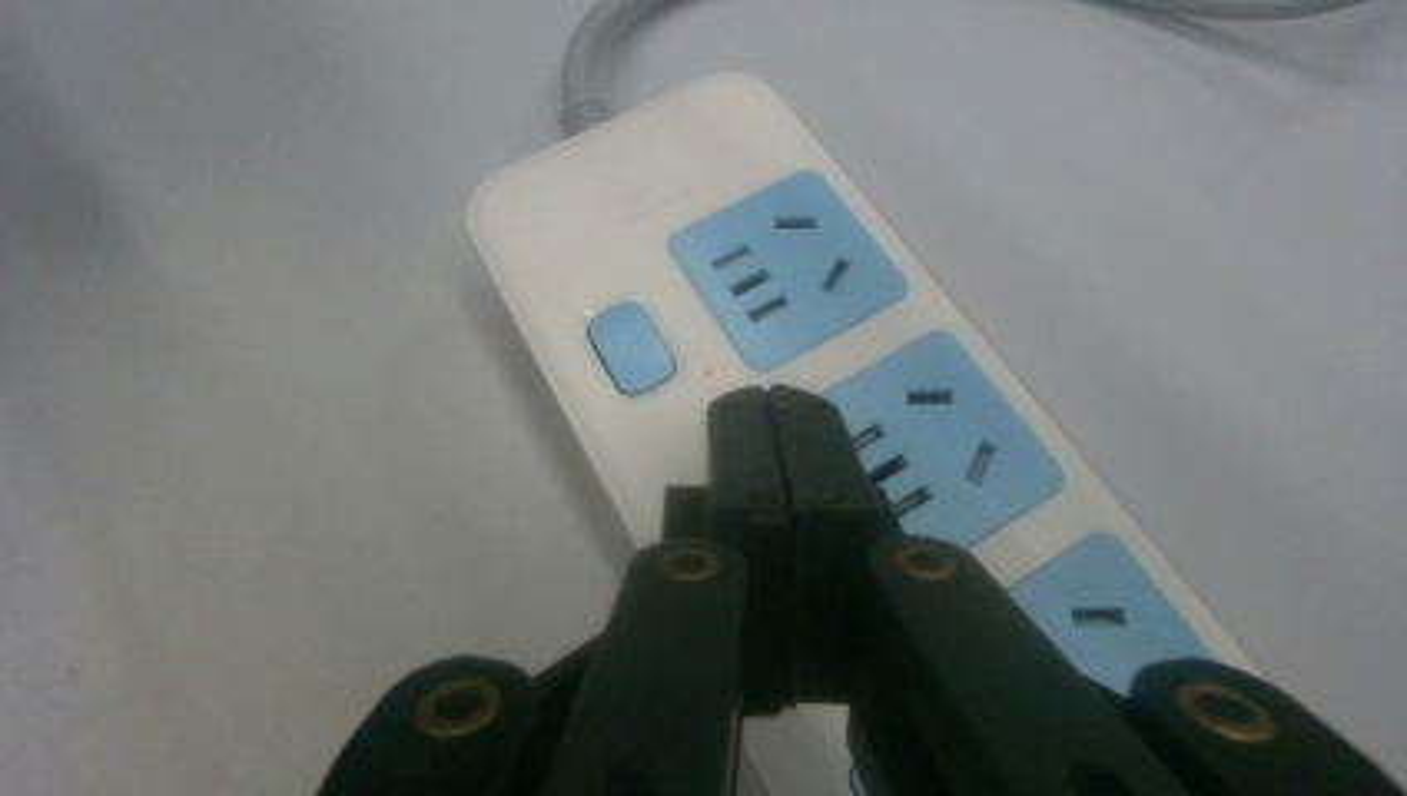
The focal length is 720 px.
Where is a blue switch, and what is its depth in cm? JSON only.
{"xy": [635, 349], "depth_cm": 12.8}
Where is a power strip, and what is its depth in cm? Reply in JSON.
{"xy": [798, 349], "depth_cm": 12.7}
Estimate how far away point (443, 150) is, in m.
0.183
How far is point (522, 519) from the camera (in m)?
0.147
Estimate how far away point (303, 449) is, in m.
0.154
